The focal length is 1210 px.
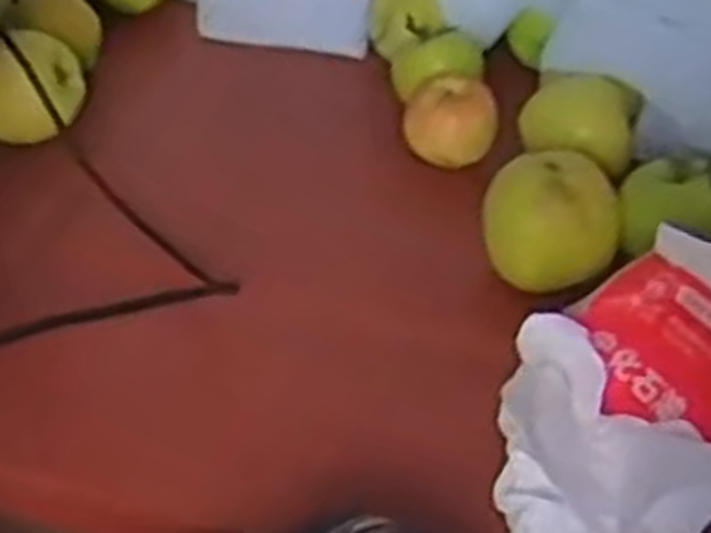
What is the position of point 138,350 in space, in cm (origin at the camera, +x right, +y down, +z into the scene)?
(-10.6, 4.1, 59.3)

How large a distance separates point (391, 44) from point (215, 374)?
0.287 m

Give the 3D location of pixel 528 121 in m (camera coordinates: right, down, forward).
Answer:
(0.097, -0.081, 0.679)

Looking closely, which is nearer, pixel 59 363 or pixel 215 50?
pixel 59 363

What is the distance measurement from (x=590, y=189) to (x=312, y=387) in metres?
0.170

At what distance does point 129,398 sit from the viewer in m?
0.574

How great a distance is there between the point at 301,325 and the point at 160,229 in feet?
0.337

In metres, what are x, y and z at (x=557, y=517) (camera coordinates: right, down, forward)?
(0.087, 0.107, 0.524)

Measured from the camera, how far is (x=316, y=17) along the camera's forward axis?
32.03 inches

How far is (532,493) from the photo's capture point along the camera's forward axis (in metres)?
0.531

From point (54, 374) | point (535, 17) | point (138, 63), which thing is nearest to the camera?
point (54, 374)

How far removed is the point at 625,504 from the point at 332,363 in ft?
0.523

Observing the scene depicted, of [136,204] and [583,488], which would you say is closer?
[583,488]

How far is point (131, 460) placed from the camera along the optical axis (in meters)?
0.556

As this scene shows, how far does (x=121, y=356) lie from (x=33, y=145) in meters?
0.175

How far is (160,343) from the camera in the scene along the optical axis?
0.599 meters

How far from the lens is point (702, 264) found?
1.744 ft

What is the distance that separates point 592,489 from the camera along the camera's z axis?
52.0cm

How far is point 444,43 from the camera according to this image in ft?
2.410

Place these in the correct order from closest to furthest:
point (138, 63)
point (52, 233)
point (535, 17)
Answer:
point (52, 233) < point (535, 17) < point (138, 63)

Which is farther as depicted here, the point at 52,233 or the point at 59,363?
the point at 52,233

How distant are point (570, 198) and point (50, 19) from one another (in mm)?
348

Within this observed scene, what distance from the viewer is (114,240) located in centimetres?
65.7
